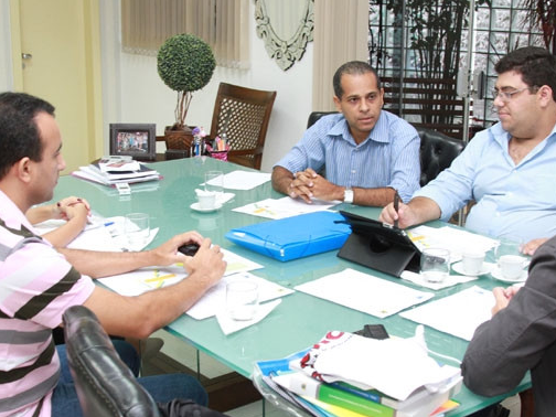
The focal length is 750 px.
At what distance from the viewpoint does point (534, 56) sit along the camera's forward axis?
2717mm

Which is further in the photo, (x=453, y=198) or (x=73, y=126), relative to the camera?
(x=73, y=126)

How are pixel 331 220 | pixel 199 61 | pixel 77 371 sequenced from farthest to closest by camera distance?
pixel 199 61
pixel 331 220
pixel 77 371

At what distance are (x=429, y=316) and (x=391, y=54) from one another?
10.4 ft

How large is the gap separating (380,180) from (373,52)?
170 centimetres

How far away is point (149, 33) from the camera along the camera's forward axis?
20.8 ft

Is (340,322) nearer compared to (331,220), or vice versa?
(340,322)

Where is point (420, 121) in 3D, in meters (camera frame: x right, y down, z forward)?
(0.91, -0.55, 4.74)

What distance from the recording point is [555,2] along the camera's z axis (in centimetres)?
393

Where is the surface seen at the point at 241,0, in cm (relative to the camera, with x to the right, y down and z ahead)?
(-26, -145, 524)

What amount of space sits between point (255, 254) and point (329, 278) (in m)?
0.32

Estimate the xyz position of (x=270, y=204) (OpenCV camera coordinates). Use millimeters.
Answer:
(-27, -15, 2882)

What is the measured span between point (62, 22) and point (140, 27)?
792mm

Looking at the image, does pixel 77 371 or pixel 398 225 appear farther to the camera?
pixel 398 225

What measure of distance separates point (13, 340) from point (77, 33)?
5702 mm

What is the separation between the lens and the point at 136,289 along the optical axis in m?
1.98

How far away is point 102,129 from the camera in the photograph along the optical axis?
7042 millimetres

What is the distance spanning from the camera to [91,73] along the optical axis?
6.90m

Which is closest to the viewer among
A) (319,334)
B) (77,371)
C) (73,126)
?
(77,371)

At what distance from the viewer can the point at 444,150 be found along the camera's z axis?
3.22 meters

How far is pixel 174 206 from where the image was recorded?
288 centimetres

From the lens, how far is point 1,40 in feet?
20.9

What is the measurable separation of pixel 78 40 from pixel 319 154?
4.17 m
